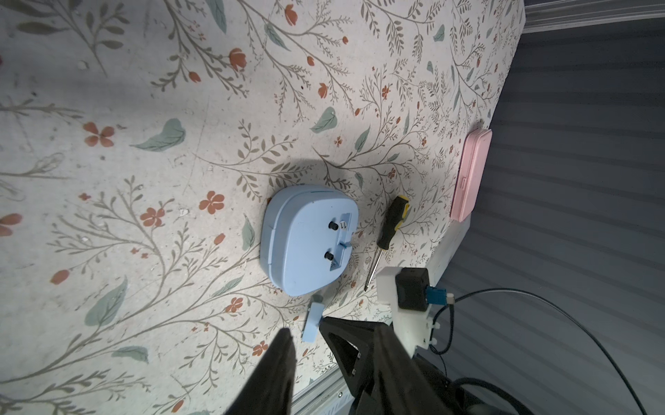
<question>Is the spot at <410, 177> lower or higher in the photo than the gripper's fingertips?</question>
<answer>higher</answer>
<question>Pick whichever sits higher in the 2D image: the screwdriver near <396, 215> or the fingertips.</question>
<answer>the screwdriver near <396, 215></answer>
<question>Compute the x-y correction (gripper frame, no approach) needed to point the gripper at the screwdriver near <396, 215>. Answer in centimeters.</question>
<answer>right: 9.4 centimetres, then down: 7.5 centimetres</answer>
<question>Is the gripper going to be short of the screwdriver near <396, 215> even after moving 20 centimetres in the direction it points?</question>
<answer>yes</answer>
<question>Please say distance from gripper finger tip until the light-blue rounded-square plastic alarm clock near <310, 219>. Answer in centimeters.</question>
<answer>10.5 centimetres</answer>
